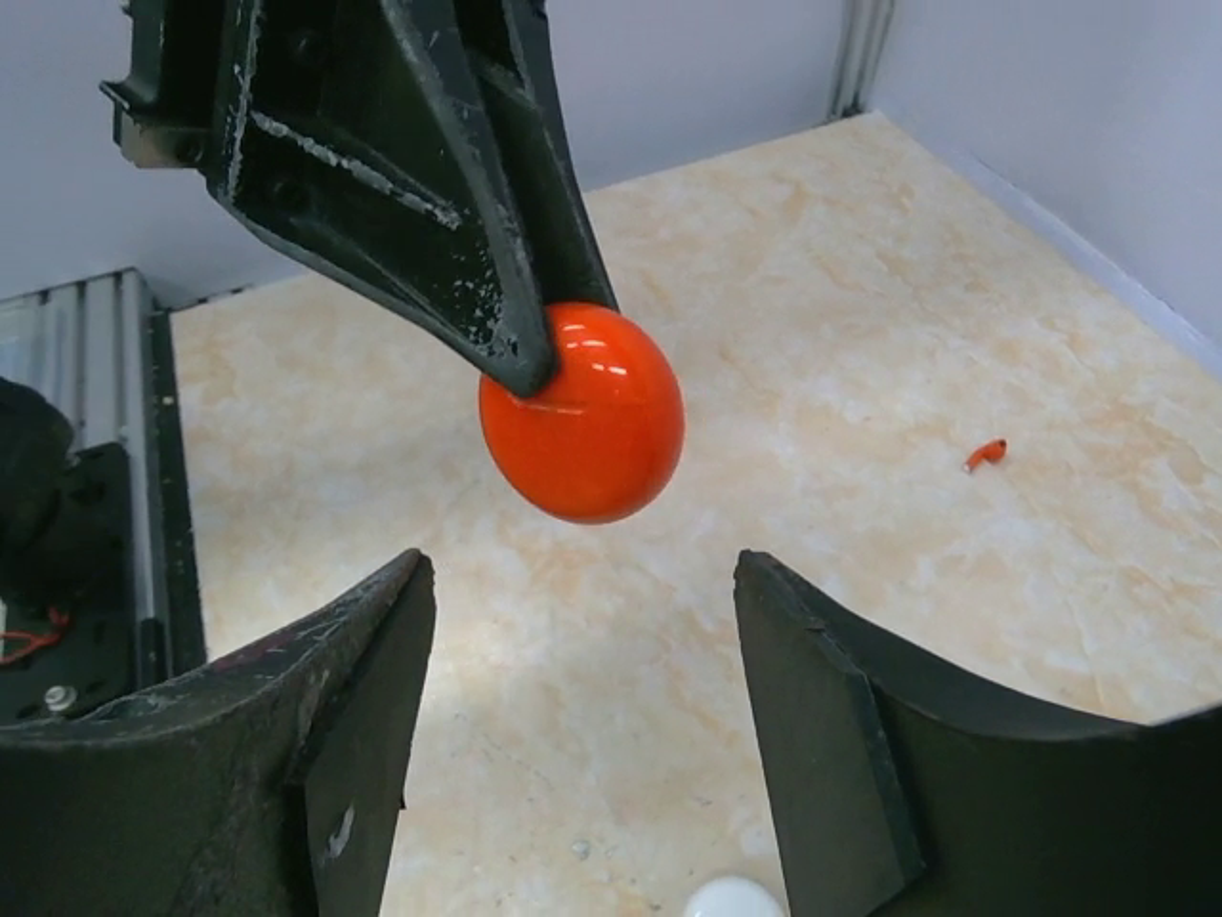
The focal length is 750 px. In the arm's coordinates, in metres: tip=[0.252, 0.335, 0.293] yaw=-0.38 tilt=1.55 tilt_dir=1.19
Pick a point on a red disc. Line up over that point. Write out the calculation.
Red disc: at (592, 447)
Spot straight below the gripper: (603, 858)
Offset right in the image ≈ 0.000 m
Offset up in the image ≈ 0.021 m
Image right, in the arm's axes = (cos(yaw), sin(yaw)) = (cos(-0.38), sin(-0.38)) = (0.929, -0.371)
Image up, in the arm's axes = (-sin(yaw), cos(yaw)) = (0.371, 0.929)
Move = offset right × image right + offset up × image up = 0.000 × (0.929, -0.371) + 0.021 × (0.371, 0.929) = (0.008, 0.020) m
New position = tip + move = (0.252, 0.335) + (0.008, 0.020) = (0.260, 0.355) m
Distance to move = √(0.008² + 0.020²) = 0.022 m
Lined up before moving (within 0.02 m)? 0.022 ≥ 0.02, so no
